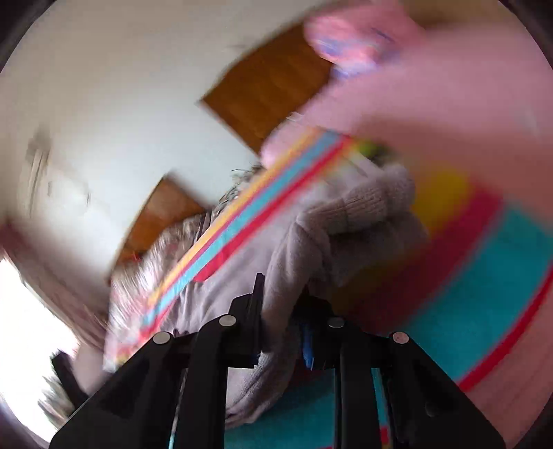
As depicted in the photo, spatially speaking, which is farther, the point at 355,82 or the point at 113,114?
the point at 113,114

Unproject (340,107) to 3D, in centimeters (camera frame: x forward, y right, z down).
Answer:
(75.4, 26.1, -50.7)

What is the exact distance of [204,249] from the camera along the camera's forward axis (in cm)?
51.2

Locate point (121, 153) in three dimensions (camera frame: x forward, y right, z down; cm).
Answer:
(132.9, -129.2, -62.9)

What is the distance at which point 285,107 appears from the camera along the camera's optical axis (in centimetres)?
129.5

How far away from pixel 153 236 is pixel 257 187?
160.8 centimetres

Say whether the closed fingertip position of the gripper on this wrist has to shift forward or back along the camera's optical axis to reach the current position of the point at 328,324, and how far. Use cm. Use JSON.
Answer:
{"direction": "back", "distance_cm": 5.6}

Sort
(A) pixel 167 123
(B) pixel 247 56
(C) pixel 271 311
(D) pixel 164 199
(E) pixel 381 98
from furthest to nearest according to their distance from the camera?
(D) pixel 164 199 → (A) pixel 167 123 → (B) pixel 247 56 → (E) pixel 381 98 → (C) pixel 271 311

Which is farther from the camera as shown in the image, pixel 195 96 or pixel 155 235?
pixel 155 235

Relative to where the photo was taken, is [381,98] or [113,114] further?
[113,114]

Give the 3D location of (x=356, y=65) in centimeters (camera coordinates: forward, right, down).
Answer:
(92.3, 46.9, -97.3)

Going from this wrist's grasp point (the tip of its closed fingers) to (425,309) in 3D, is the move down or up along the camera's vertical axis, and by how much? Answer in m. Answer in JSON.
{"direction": "down", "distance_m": 0.021}

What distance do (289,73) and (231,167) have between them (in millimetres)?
859

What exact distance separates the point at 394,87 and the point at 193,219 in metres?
1.56

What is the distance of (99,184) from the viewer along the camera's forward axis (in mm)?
1379

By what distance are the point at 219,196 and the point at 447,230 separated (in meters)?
1.71

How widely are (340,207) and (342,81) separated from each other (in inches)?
51.61

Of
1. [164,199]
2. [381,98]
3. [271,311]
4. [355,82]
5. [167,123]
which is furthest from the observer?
[164,199]

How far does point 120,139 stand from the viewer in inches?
50.16

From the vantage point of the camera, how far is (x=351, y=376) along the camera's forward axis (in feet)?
0.16

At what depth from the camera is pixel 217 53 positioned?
114.3 centimetres

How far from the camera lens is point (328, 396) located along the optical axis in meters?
0.12

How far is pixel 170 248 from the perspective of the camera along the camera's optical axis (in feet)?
4.62

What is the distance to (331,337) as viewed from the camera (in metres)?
0.07

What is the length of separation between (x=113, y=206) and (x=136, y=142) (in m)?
0.64

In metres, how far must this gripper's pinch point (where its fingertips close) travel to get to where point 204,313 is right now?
0.22

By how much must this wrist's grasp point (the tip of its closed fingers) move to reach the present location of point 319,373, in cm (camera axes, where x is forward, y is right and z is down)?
(1.4, 3.3, 8.3)
